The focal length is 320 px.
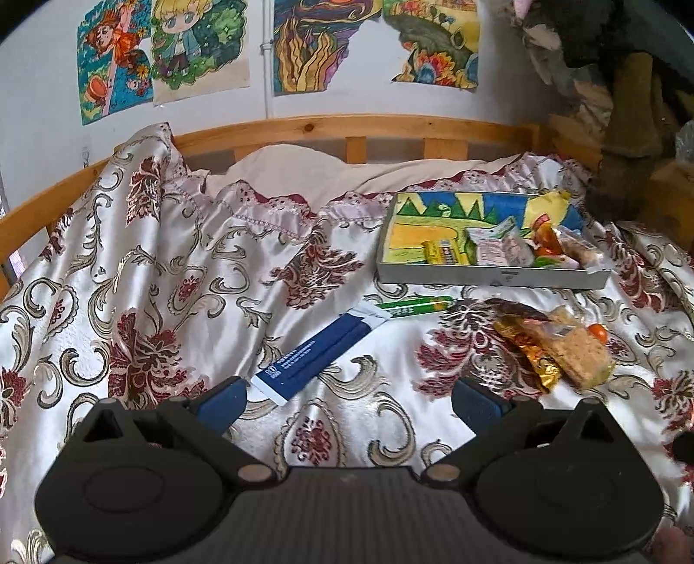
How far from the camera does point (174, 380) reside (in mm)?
265

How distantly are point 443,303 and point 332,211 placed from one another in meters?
0.295

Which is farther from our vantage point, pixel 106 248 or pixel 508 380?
pixel 106 248

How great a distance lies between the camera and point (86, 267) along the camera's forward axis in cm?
28.2

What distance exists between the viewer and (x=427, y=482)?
0.193ft

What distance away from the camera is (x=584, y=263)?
14.13 inches

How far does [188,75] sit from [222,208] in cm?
43.0

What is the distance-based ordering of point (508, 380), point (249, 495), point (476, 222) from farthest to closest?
1. point (476, 222)
2. point (508, 380)
3. point (249, 495)

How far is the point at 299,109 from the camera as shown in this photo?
0.666 meters

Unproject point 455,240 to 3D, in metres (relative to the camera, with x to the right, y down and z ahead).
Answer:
(0.168, -0.097, 0.489)

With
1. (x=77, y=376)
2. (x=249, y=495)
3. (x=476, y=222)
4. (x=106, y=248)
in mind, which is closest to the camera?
(x=249, y=495)

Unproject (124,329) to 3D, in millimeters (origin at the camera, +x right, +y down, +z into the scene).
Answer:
(-204, 25, 239)

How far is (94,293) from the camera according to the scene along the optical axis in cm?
28.2

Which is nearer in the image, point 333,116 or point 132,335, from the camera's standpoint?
point 132,335

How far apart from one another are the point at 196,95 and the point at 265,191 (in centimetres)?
35.6

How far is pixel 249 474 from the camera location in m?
0.059

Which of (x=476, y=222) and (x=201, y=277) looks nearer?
(x=201, y=277)

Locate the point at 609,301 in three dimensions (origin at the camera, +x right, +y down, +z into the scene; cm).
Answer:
(38.8, 0.0, 36.7)

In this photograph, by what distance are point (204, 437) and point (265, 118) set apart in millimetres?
780

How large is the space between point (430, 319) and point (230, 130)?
0.604 meters

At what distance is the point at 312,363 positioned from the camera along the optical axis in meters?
0.304

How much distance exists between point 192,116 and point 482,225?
707mm

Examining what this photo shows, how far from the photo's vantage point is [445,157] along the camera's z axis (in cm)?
71.5
